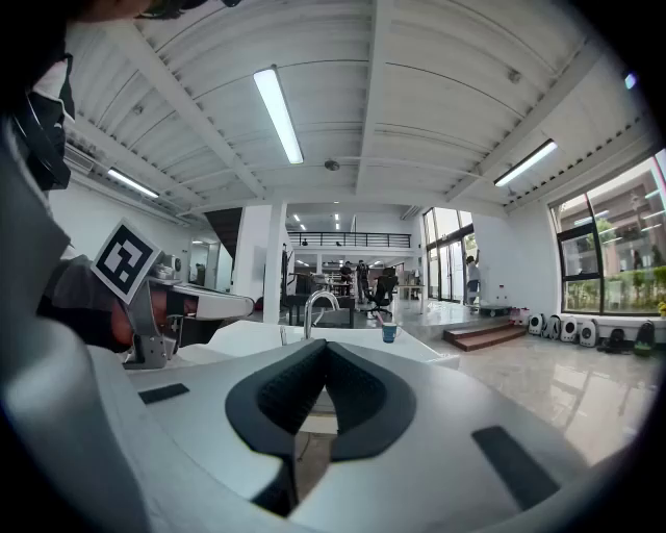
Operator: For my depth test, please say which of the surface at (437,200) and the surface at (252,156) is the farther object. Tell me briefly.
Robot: Probably the surface at (437,200).
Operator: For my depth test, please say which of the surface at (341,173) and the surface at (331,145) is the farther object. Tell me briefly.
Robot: Probably the surface at (341,173).
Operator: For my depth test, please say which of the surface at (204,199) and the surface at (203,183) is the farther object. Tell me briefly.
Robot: Probably the surface at (204,199).
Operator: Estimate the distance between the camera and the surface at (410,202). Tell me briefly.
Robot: About 2.52 m from the camera.
